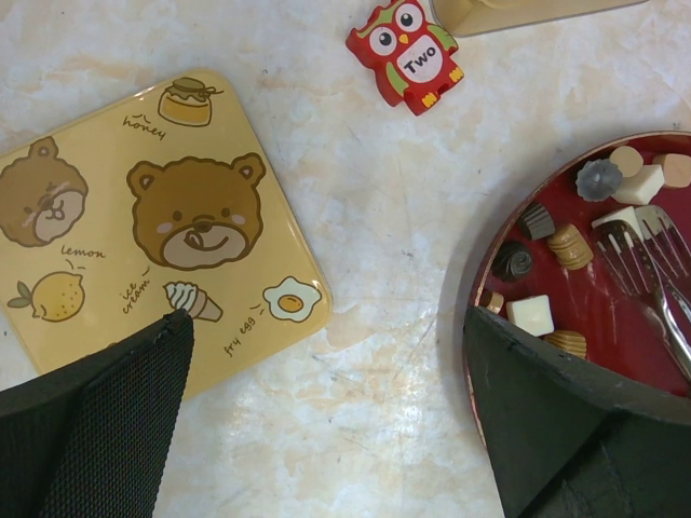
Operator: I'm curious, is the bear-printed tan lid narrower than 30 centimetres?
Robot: Yes.
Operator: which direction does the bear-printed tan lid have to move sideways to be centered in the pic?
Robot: Right.
